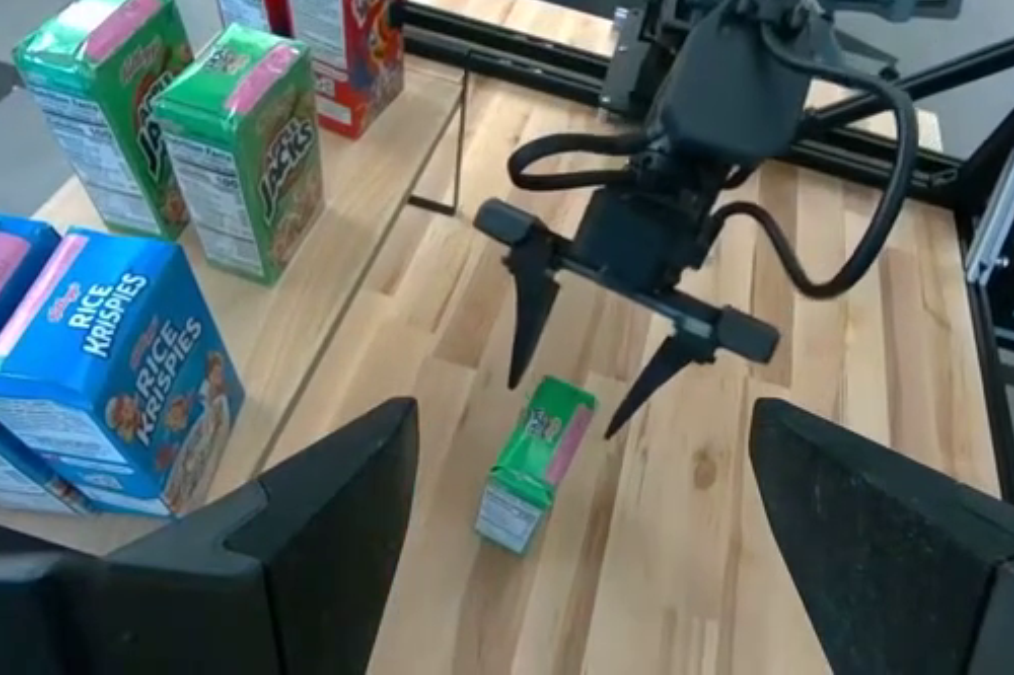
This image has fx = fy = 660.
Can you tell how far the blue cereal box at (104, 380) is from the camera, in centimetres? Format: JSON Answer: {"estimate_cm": 21.7}
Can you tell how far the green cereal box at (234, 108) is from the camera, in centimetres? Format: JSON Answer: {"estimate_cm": 29.5}
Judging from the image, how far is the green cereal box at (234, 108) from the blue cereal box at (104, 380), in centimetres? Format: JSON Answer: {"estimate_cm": 13.9}
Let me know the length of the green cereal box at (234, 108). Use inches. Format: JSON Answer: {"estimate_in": 5.2}
